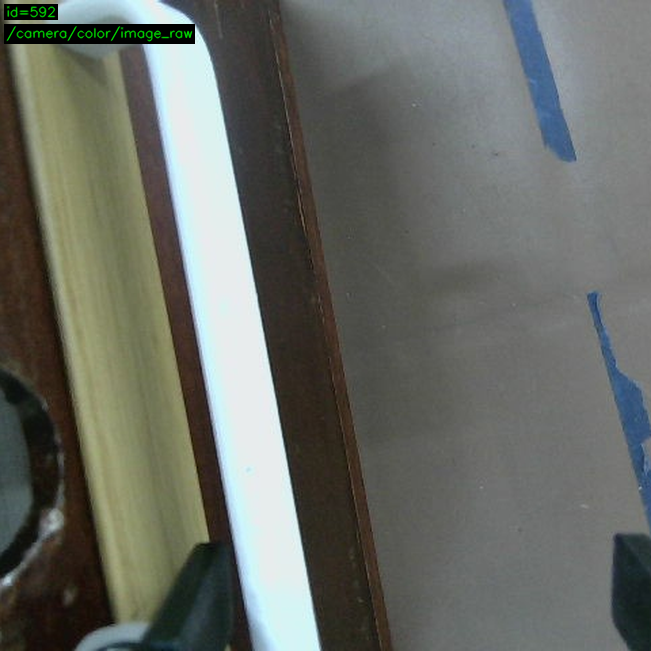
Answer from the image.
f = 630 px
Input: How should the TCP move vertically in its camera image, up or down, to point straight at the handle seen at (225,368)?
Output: up
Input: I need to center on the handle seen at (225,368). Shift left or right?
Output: left
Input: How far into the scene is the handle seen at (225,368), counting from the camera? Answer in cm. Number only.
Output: 11.8
